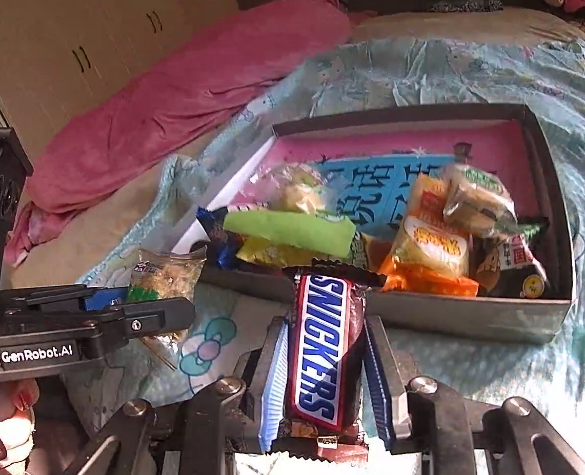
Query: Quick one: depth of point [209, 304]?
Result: I'd say 22.8 centimetres.
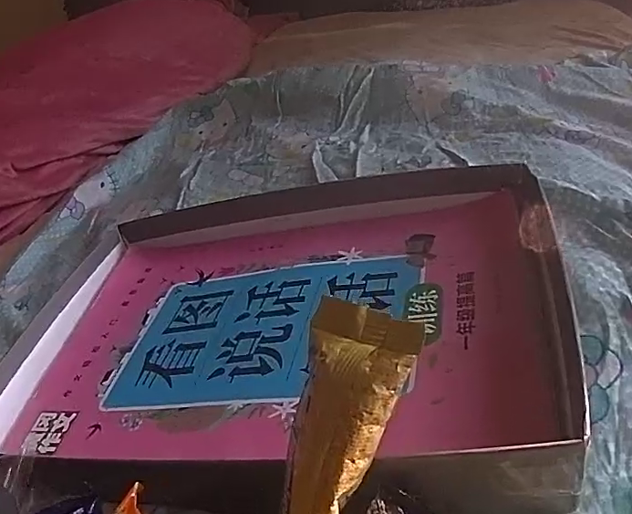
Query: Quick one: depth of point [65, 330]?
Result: I'd say 34.7 centimetres.
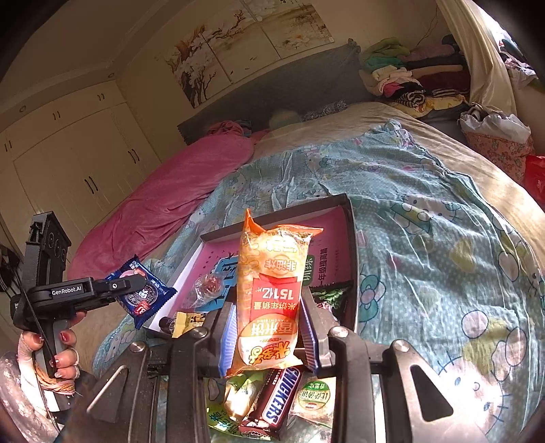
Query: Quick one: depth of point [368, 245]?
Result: I'd say 23.3 centimetres.
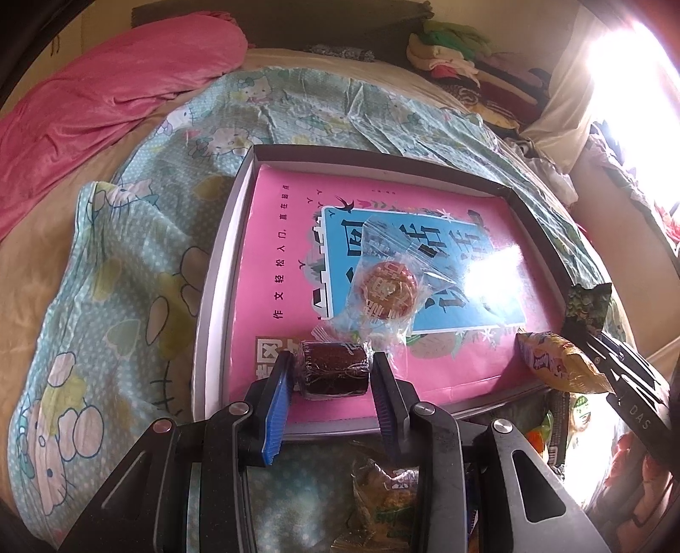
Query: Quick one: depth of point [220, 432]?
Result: I'd say 6.4 centimetres.
